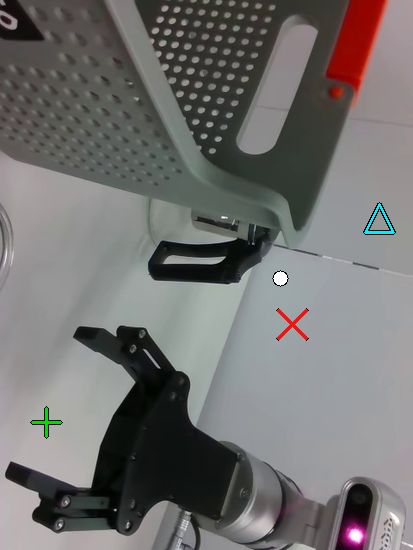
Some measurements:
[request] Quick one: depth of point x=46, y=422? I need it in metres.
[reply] 0.458 m
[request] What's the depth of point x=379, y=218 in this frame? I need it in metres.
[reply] 0.731 m
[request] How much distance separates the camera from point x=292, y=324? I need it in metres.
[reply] 0.883 m
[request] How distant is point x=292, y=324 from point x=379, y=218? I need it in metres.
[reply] 0.241 m
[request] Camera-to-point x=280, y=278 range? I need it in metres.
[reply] 0.915 m
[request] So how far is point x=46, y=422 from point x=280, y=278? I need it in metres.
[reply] 0.544 m
